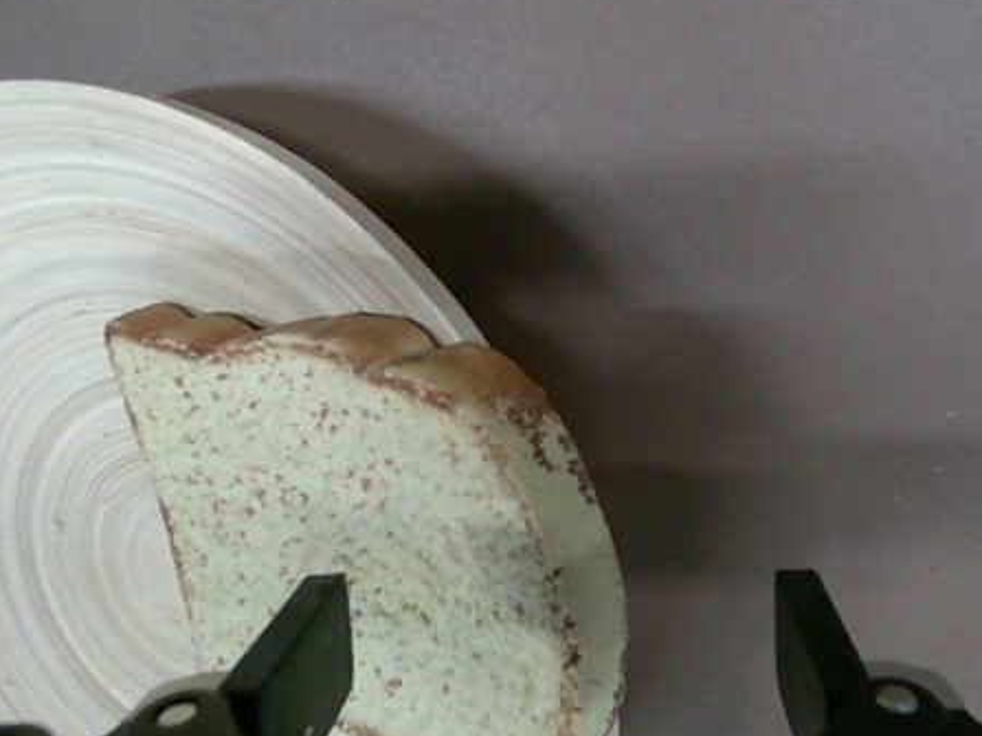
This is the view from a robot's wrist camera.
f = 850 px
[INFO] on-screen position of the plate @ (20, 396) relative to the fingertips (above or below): Above
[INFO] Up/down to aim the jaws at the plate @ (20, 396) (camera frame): Up
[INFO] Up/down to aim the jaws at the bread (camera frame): Up
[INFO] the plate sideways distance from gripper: Left by 7 in
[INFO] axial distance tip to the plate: 4 in
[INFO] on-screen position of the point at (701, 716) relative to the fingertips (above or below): Below
